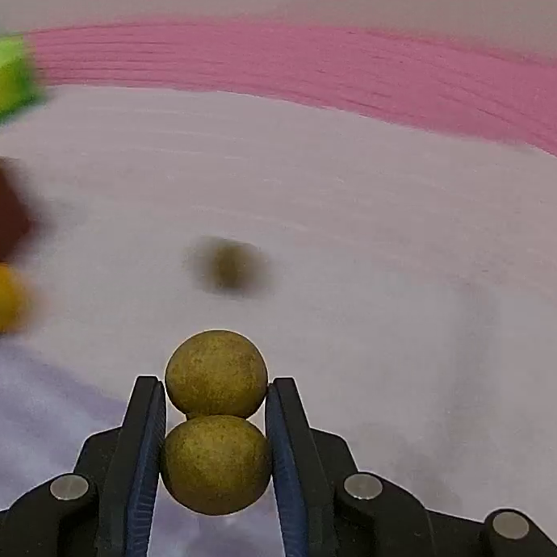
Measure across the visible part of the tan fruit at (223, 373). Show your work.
Real size ≈ 2.3 cm
Opposite edges: (165, 372), (267, 374)
Size in pixels = sqrt((267 - 165)^2 + (374 - 372)^2) = 102 px
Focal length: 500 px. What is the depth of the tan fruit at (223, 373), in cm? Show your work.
Depth = focal length * real size / size in pixels = 500 * 2.3 / 102 = 11.3 cm
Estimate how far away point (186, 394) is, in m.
0.11
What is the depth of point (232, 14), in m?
0.48
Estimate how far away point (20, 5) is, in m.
0.62
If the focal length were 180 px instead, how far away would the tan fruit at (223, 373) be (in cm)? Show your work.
Depth = focal length * real size / size in pixels = 180 * 2.3 / 102 = 4.1 cm
